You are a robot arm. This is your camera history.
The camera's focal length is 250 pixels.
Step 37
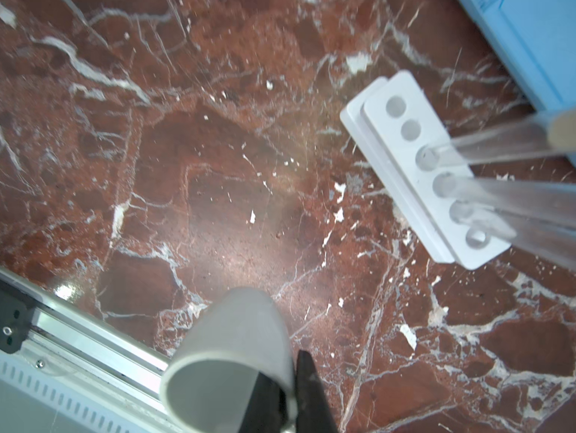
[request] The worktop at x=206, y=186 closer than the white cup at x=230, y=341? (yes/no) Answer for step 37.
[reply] no
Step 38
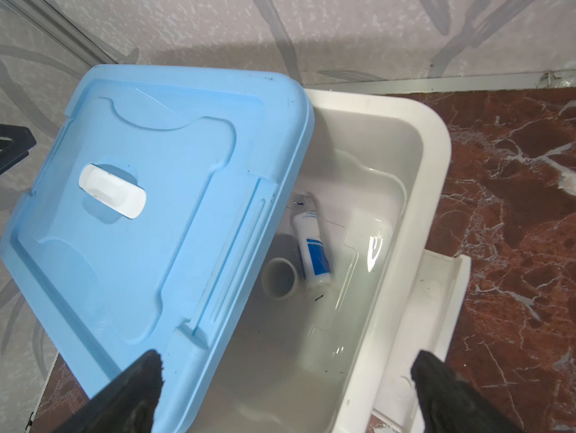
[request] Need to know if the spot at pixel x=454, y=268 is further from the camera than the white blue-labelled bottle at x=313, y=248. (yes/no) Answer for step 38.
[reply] no
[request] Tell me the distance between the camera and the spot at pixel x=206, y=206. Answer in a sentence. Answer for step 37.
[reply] The camera is separated from the spot at pixel x=206, y=206 by 250 millimeters.
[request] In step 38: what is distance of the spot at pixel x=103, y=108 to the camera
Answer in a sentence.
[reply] Judging by eye, the spot at pixel x=103, y=108 is 273 millimeters from the camera.
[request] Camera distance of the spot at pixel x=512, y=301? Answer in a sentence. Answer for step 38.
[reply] The spot at pixel x=512, y=301 is at a depth of 244 millimeters.
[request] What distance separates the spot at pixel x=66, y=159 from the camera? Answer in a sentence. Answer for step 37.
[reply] From where the picture was taken, the spot at pixel x=66, y=159 is about 255 millimeters away.
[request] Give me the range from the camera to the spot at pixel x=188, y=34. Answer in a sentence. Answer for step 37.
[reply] Relative to the camera, the spot at pixel x=188, y=34 sits at a depth of 226 millimeters.
